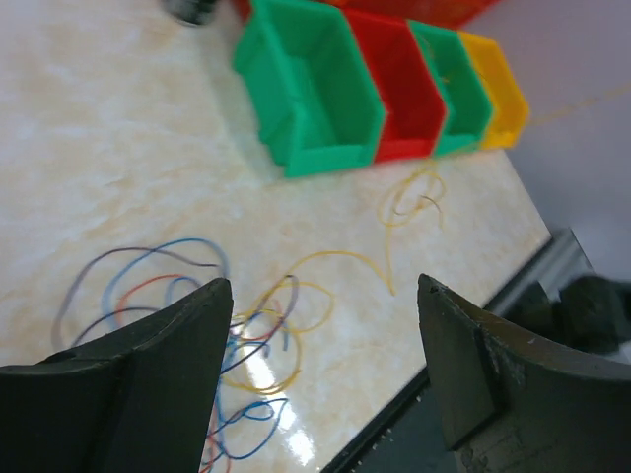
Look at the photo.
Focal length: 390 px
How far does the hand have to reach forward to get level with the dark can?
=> 351 mm
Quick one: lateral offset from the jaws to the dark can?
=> left: 146 mm
